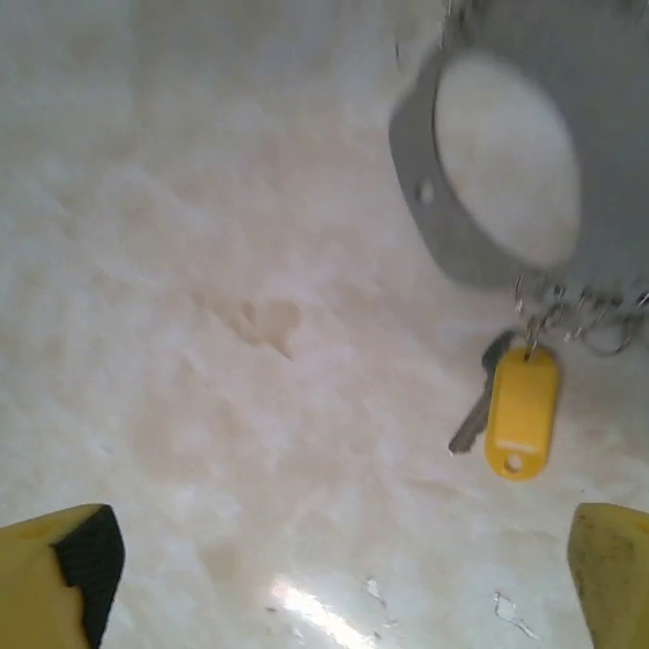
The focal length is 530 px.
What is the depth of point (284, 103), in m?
0.298
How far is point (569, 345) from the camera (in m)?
0.194
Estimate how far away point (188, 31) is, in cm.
36.1
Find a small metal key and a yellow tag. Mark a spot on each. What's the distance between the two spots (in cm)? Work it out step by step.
Small metal key: at (473, 427), depth ≈ 20.4 cm
Yellow tag: at (521, 406), depth ≈ 19.2 cm
Offset in the image plane ≈ 1.7 cm
Depth offset = 20.4 - 19.2 = 1.2 cm
Straight-line distance = sqrt(offset in the image plane^2 + depth offset^2) = sqrt(1.7^2 + 1.2^2) = 2.1 cm
